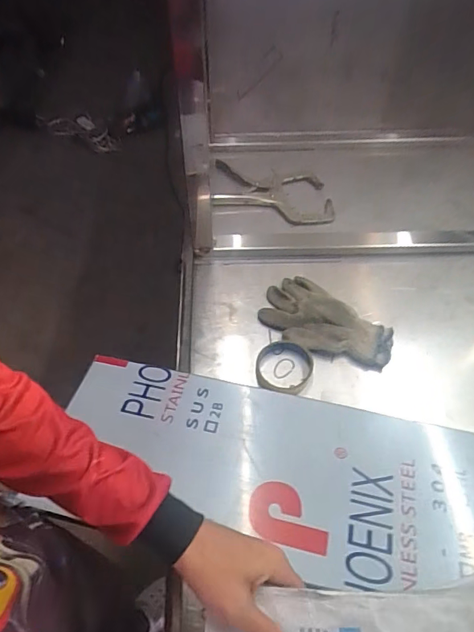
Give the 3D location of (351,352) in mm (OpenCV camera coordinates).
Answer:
(169, 53, 647)

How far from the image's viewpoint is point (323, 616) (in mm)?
357

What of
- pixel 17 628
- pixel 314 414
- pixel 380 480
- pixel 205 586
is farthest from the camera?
pixel 314 414

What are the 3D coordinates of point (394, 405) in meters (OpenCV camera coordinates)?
(0.220, 0.125, 0.612)

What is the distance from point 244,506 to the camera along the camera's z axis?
50.8 centimetres

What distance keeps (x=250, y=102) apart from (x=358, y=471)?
0.855 m

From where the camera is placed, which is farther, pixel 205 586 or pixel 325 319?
pixel 325 319

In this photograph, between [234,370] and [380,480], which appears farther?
[234,370]

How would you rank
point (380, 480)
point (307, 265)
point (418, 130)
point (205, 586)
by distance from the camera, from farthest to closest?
point (418, 130) → point (307, 265) → point (380, 480) → point (205, 586)

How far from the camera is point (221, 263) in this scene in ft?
2.549

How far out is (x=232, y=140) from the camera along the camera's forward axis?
39.67 inches

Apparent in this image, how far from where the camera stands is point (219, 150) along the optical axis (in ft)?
3.319

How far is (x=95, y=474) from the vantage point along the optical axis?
0.359 m

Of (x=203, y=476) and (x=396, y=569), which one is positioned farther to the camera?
(x=203, y=476)

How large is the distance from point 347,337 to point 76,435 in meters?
0.418

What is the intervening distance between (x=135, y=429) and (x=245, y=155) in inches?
27.11

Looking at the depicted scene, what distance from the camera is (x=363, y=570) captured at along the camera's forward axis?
1.518 feet

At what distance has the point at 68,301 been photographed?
2227 mm

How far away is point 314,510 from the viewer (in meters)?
0.501

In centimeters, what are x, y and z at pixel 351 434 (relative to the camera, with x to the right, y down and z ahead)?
(14.6, 15.1, 55.8)

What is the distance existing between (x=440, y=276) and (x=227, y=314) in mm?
379

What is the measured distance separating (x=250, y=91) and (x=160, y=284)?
46.11 inches

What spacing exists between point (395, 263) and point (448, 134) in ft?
1.374
